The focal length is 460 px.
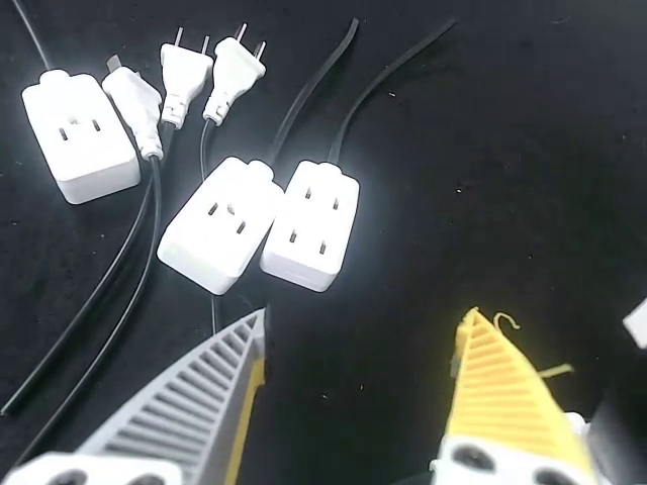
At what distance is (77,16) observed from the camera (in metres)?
0.23

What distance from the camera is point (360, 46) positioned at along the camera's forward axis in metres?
0.26

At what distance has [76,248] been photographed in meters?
0.18

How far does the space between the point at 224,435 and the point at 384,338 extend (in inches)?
4.30

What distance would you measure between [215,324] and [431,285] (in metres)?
0.09

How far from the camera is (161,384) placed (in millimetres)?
92

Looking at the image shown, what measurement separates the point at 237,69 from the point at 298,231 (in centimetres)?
9.5

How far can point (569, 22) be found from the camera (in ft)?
1.04

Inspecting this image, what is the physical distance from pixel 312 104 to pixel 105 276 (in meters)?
0.13

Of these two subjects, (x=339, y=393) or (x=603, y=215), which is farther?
(x=603, y=215)

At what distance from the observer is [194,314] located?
176 millimetres

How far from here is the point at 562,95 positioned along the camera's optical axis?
28.2 cm

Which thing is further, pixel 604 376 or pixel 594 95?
pixel 594 95

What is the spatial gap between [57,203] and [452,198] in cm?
17.7

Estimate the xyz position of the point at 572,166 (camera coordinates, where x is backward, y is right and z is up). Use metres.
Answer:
(-0.255, 0.144, 0.039)

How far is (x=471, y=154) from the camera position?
0.24 m

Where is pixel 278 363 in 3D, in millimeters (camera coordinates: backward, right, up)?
(-175, -13, -48)

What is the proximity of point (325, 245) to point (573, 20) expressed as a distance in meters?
0.28

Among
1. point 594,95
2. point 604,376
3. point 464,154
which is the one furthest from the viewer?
point 594,95

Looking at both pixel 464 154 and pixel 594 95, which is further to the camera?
pixel 594 95

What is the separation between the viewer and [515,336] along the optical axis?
20.0 centimetres

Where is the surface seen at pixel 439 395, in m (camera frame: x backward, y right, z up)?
(-0.182, 0.050, -0.062)

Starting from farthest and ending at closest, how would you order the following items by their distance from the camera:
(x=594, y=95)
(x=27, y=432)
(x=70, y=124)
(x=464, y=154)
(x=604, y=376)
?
(x=594, y=95)
(x=464, y=154)
(x=604, y=376)
(x=70, y=124)
(x=27, y=432)
